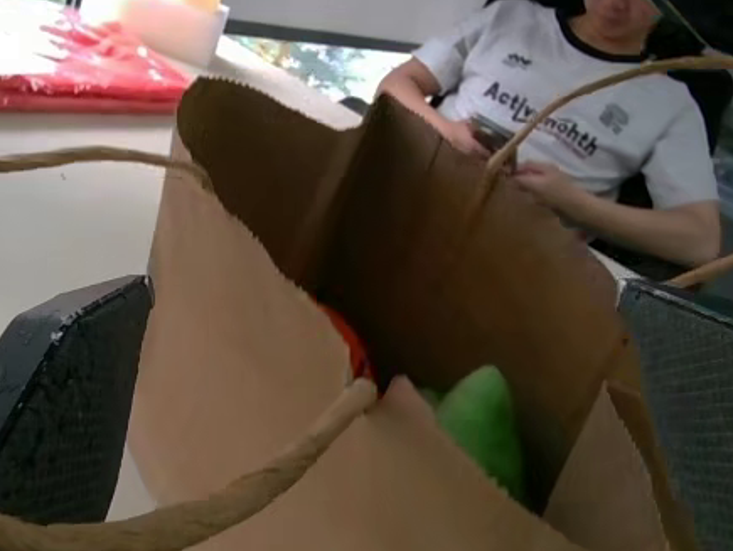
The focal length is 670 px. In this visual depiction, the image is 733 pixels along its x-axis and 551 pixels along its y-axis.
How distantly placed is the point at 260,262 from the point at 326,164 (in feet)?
0.483

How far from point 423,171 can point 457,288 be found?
0.055 m

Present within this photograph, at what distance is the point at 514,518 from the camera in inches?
4.97

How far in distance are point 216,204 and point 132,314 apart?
9.4 centimetres

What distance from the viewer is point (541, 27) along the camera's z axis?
3.886 feet

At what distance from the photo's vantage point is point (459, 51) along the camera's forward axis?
1.229 m

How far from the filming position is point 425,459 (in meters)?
0.137

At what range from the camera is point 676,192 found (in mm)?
1157

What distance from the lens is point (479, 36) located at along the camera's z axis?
1218 mm

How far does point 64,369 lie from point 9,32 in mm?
575

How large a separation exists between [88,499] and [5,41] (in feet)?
1.807

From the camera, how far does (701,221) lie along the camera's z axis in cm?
112.8

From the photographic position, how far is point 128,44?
629 millimetres

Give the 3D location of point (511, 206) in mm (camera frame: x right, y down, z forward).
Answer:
(59, -28, 276)

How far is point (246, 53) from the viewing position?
834mm

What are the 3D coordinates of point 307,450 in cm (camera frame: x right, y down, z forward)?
(-0.8, 2.4, 9.3)

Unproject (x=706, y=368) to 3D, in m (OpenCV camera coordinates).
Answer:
(0.041, 0.011, 0.083)

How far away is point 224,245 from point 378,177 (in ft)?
0.492
